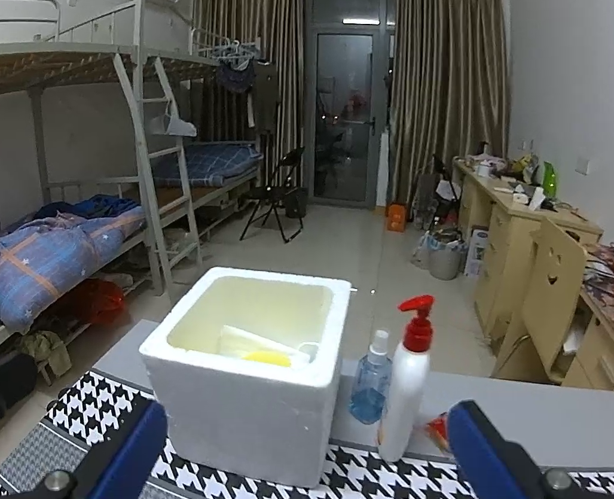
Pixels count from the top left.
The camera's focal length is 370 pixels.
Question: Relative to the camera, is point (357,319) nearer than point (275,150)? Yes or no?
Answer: Yes

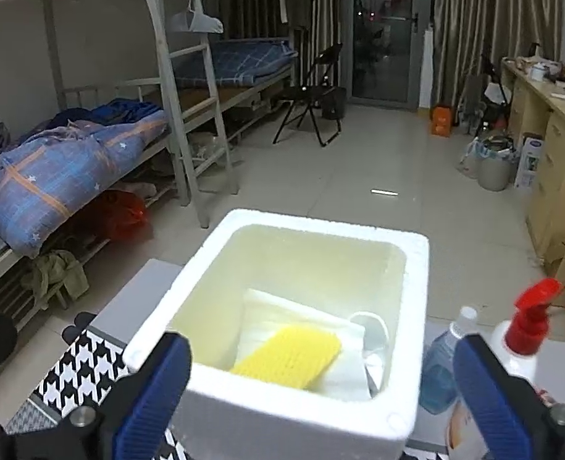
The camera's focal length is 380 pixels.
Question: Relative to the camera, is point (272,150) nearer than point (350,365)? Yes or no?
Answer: No

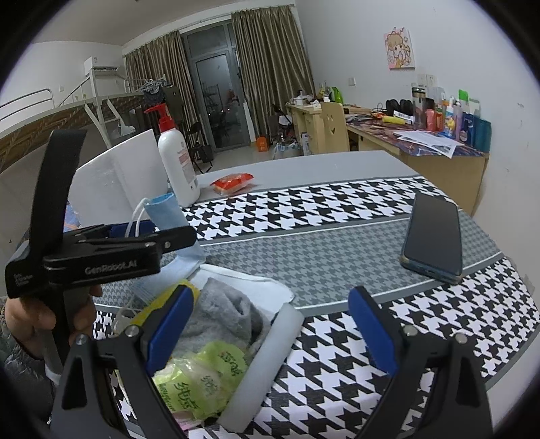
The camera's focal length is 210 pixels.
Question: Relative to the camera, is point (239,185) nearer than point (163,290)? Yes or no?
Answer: No

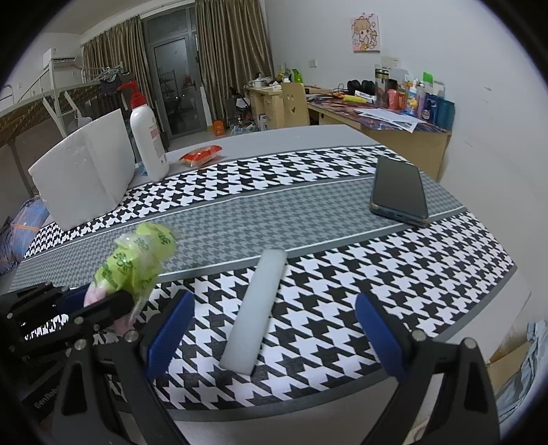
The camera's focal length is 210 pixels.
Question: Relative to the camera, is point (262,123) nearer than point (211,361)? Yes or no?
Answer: No

